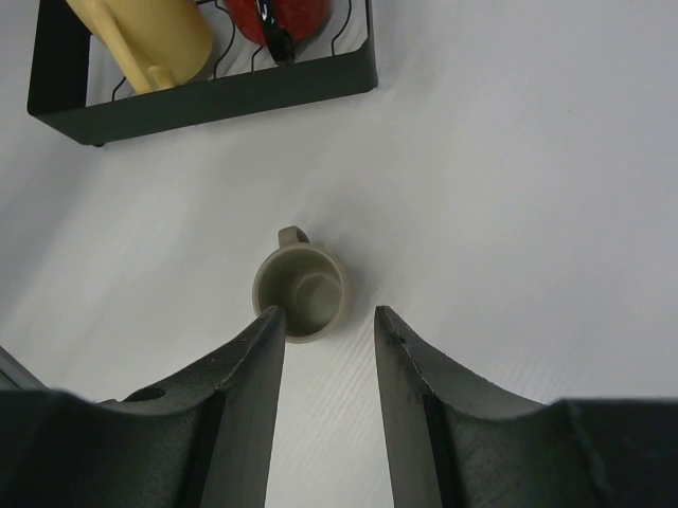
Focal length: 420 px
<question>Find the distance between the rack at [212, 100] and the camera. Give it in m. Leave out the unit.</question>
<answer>0.326</answer>
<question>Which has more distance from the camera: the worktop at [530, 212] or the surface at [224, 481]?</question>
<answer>worktop at [530, 212]</answer>
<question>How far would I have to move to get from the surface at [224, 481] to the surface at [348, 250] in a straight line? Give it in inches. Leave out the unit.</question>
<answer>10.4</answer>
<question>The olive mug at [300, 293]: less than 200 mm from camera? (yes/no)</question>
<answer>no</answer>
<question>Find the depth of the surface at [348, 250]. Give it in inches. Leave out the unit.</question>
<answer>12.9</answer>
